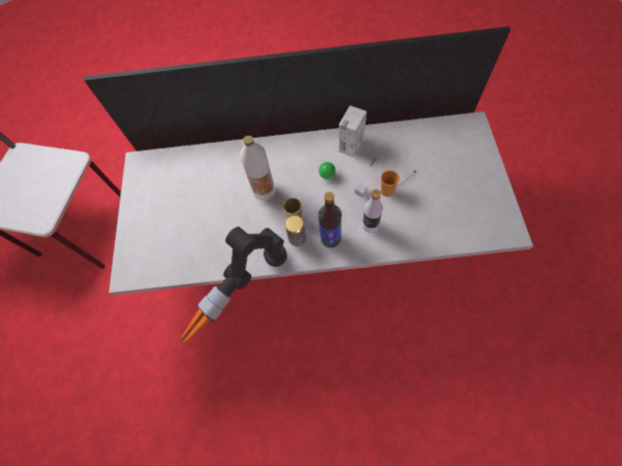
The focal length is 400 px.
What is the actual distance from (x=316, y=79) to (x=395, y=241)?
2.216 feet

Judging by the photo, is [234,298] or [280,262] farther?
[234,298]

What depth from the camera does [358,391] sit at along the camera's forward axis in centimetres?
181.3

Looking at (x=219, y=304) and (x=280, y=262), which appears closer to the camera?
(x=219, y=304)

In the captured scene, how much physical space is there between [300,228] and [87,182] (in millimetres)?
1681

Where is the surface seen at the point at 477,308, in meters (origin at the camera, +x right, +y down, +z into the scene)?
(0.801, 0.362, 1.939)

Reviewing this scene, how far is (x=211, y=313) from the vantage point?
1.23 m

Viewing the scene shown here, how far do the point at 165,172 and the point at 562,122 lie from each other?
222.6 cm

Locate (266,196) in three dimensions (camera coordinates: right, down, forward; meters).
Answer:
(-0.166, -0.137, 1.513)

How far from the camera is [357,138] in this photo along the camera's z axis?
1.51 m

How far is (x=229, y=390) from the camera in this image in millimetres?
1846

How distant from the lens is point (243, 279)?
1.25 m

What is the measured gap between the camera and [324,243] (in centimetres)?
141.7

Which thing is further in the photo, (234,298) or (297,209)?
(234,298)

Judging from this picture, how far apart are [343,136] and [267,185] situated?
1.115 feet

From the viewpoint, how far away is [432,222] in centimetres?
145.3

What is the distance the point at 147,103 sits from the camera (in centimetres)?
154.7
